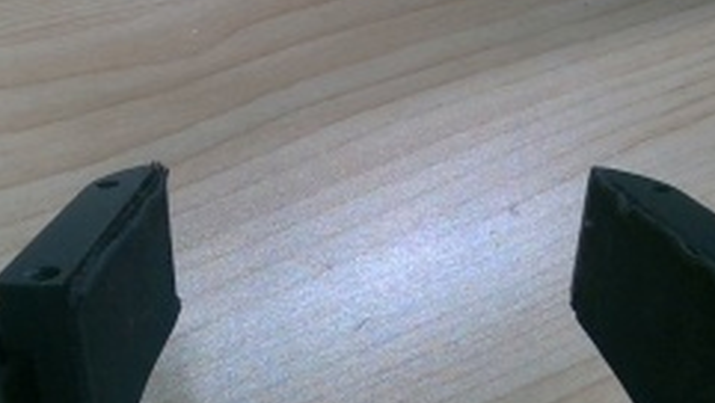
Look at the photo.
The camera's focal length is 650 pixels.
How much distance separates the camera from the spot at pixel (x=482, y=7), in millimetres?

About 194 millimetres.

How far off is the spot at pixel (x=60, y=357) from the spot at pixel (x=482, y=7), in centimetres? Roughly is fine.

Somewhere around 16 centimetres.

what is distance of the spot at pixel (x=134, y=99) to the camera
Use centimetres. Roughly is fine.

The camera is 15 centimetres from the spot at pixel (x=134, y=99).

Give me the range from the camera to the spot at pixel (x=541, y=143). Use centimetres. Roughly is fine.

The depth is 17 centimetres.

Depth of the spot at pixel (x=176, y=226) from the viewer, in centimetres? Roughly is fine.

About 14 centimetres.

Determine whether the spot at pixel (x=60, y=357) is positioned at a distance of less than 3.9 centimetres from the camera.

no

